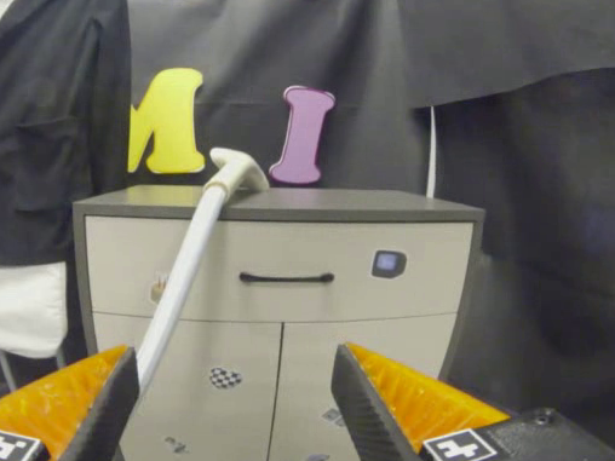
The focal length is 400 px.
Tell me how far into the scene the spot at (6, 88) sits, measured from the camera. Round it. Seen from the camera, the spot at (6, 88) lies at a depth of 44 centimetres.
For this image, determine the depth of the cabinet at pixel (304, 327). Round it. Looking through the camera, the cabinet at pixel (304, 327) is about 51 centimetres away.
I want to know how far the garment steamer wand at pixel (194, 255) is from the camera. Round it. From the viewpoint of this photo, the garment steamer wand at pixel (194, 255) is 38 centimetres away.
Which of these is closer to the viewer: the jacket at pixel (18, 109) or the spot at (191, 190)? Between the spot at (191, 190) and the jacket at pixel (18, 109), the nearer to the camera turns out to be the jacket at pixel (18, 109).
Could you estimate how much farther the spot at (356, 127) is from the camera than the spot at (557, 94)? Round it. Along the viewing axis, the spot at (356, 127) lies beyond the spot at (557, 94) by 45 centimetres.
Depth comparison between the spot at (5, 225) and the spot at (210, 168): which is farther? Of the pair the spot at (5, 225) and the spot at (210, 168), the one farther out is the spot at (210, 168).
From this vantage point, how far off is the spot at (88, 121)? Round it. The estimated depth of the spot at (88, 121) from the camera is 51 centimetres.
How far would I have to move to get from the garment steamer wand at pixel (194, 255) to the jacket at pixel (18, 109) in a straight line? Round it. The garment steamer wand at pixel (194, 255) and the jacket at pixel (18, 109) are 40 centimetres apart.
